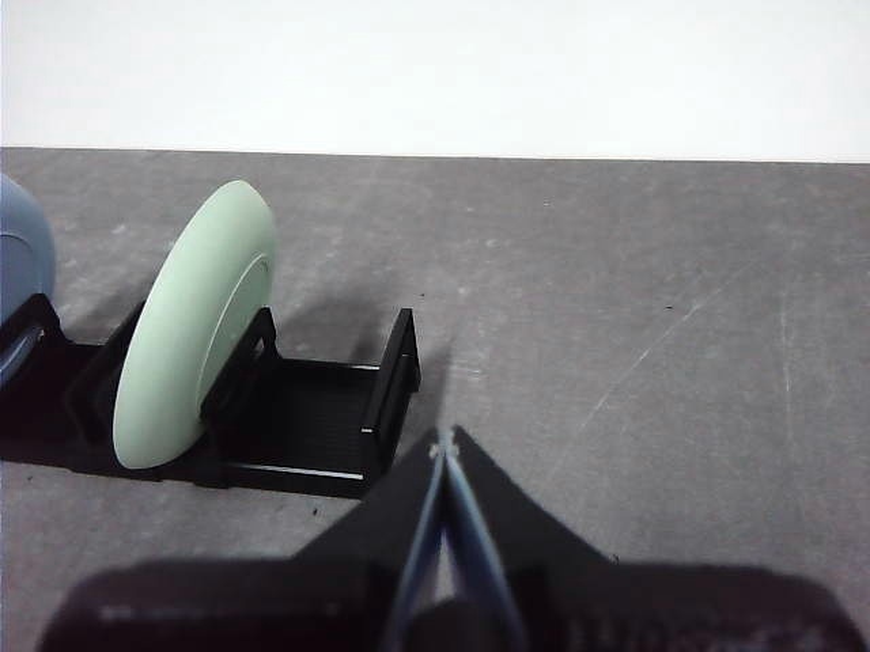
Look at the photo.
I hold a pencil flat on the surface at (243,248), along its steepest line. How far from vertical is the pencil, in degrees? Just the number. 6
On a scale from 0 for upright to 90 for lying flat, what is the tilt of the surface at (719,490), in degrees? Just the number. 90
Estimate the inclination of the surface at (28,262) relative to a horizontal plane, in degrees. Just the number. 73
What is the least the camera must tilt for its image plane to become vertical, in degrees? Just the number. 42
